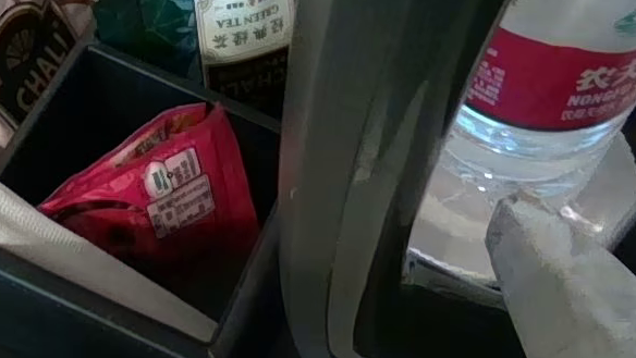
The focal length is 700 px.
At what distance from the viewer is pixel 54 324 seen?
17.7cm

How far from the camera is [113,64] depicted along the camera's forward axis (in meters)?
0.215

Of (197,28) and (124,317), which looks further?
(197,28)

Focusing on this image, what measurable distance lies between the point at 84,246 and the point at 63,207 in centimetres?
3.0

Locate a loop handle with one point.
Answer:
[346,144]

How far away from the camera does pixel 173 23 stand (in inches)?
8.86

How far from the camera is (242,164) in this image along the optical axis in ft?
0.724

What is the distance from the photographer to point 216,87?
0.789 ft

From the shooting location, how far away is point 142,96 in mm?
220

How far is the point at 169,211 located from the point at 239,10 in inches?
2.72

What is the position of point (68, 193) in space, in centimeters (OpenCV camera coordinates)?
(-7.3, 0.4, 19.7)

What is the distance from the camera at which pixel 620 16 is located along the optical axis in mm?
191

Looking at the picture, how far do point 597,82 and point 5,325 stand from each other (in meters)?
0.179

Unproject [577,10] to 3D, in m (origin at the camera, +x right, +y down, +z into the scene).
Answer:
(0.060, -0.039, 0.187)

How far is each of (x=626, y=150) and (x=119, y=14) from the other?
0.174 meters

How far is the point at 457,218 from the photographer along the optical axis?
0.765ft
